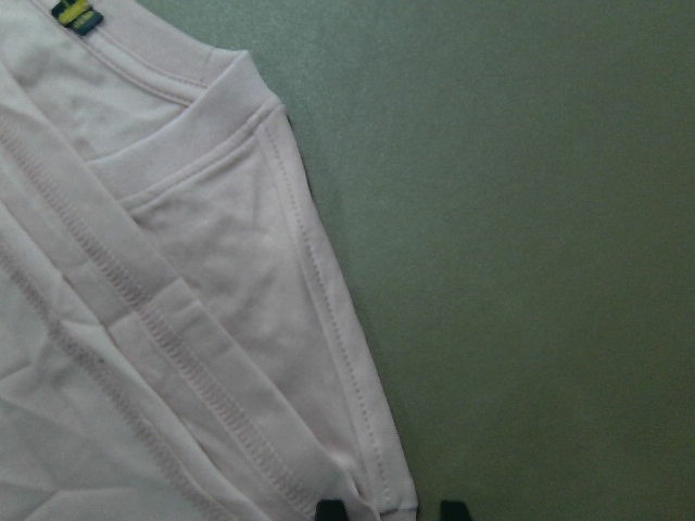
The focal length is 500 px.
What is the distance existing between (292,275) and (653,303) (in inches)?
4.30

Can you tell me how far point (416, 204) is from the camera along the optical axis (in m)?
0.159

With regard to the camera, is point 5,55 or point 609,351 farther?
point 5,55

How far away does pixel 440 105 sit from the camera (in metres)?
0.164

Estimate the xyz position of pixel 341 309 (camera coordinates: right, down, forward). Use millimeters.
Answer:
(-2, 16, 154)

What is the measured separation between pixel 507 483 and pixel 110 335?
5.02 inches

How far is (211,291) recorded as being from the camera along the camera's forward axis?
157 millimetres

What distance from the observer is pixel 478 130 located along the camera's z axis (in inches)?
6.37

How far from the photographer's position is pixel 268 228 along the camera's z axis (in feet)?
0.522

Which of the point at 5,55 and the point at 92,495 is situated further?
the point at 5,55

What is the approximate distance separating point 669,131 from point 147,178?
0.168 meters

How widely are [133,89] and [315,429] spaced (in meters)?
0.127

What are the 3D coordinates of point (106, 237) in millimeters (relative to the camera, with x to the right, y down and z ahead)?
(-78, -7, 161)

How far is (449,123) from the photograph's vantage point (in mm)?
163

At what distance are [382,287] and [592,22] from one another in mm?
112

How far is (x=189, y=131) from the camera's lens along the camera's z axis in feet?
0.541

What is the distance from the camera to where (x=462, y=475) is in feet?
0.479

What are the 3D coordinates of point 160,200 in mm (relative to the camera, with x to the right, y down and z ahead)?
(-61, -19, 163)

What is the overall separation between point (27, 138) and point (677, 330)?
0.215 m

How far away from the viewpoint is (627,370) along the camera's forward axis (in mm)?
148
